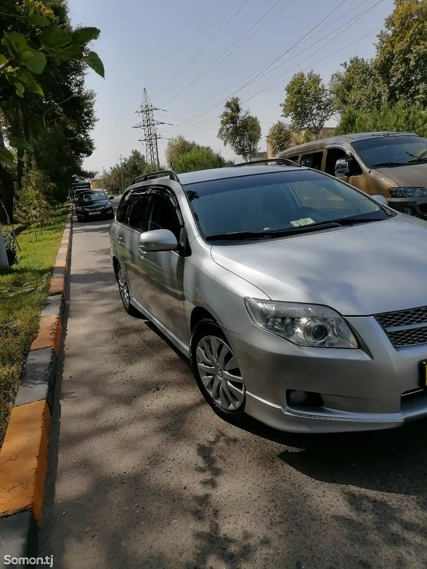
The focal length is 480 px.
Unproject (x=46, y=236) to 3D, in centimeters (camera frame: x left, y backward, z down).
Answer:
(626, -1808, -180)

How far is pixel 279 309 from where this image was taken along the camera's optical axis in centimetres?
254

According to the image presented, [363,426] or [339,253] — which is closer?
[363,426]

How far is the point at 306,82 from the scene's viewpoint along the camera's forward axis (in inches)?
1986

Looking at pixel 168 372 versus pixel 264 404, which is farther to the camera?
pixel 168 372

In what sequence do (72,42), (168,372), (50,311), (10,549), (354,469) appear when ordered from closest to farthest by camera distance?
(72,42) → (10,549) → (354,469) → (168,372) → (50,311)

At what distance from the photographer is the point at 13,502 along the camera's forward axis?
2.51m

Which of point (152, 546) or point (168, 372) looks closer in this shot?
point (152, 546)

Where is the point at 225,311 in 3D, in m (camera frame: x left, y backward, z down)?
(-0.07, -2.84, 0.16)

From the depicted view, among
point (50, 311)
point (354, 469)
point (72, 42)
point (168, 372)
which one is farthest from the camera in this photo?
point (50, 311)

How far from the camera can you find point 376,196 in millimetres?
4508

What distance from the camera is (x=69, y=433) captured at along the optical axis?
3412mm

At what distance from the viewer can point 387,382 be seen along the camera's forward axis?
2354 mm

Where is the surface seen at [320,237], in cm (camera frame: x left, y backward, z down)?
(-72, -328, -32)

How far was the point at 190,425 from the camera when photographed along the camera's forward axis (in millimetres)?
3320

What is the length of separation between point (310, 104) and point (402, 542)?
2133 inches

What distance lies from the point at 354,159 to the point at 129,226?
180 inches

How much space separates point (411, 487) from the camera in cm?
245

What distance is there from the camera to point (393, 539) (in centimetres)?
213

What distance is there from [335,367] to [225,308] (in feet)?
2.47

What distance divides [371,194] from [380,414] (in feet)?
19.2

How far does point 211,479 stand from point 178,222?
1.94m

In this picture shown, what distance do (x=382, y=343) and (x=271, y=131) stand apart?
70068 mm
